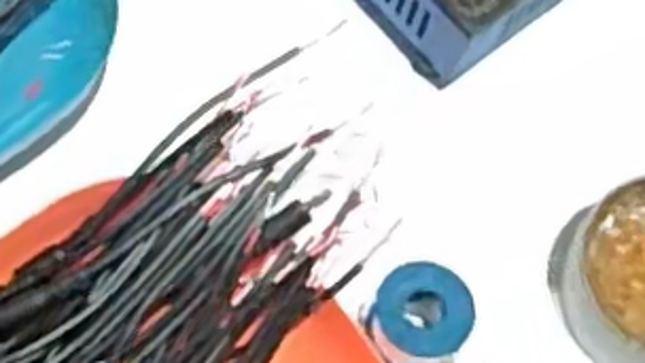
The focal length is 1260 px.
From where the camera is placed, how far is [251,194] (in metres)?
0.38

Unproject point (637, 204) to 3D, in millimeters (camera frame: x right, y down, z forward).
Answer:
(101, 7, 413)

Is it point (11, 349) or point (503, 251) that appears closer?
point (11, 349)

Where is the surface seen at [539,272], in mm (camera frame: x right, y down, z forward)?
(72, 30, 424)

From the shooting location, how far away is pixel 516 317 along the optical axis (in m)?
0.41

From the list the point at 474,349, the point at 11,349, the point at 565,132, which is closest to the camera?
the point at 11,349

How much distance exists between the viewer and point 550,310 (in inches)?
16.47

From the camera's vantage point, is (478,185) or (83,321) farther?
(478,185)

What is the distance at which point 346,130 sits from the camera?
38.8cm

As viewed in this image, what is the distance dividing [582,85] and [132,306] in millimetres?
187

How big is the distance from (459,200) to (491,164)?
2.0cm

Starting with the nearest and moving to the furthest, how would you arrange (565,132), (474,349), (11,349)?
(11,349) → (474,349) → (565,132)

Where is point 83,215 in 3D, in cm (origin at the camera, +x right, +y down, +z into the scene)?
(-7.2, 1.0, 37.9)

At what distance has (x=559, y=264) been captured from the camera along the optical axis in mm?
423

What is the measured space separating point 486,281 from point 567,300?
0.087 ft

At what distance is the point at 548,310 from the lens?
41.8cm

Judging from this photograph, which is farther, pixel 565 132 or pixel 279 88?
pixel 565 132

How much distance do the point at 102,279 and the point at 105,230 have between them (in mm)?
17

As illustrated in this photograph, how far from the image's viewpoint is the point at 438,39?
43.0cm

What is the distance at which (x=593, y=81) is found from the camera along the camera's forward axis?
45.6 centimetres

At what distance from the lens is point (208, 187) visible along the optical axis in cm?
37.6

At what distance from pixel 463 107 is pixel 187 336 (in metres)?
0.14

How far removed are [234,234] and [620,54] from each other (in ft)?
0.56
